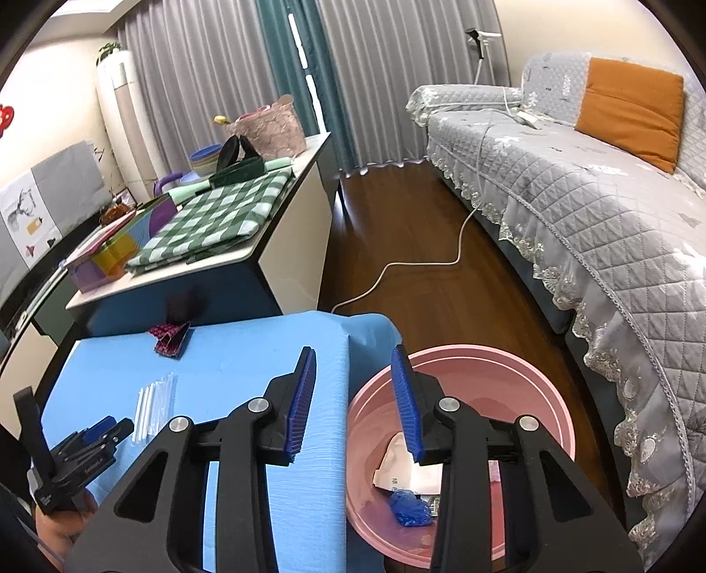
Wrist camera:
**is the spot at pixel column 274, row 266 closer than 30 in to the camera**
Yes

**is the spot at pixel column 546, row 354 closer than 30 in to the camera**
Yes

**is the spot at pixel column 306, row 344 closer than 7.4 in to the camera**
No

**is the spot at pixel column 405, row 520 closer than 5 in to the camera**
No

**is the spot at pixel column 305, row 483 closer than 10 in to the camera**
Yes

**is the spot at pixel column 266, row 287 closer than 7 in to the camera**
No

